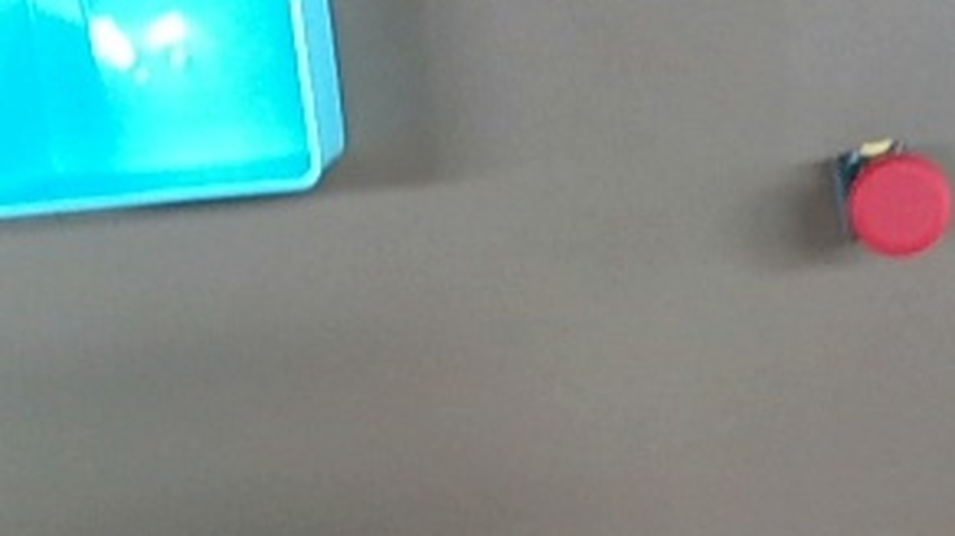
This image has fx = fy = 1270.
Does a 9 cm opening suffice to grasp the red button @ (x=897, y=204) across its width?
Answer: Yep
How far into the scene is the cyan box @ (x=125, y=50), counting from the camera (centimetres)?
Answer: I'd estimate 54.1 cm.
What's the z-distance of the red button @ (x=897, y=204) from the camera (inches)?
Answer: The red button @ (x=897, y=204) sits about 18.6 in away.
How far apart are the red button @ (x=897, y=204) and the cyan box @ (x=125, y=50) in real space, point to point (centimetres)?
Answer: Around 33.1 cm, point to point.
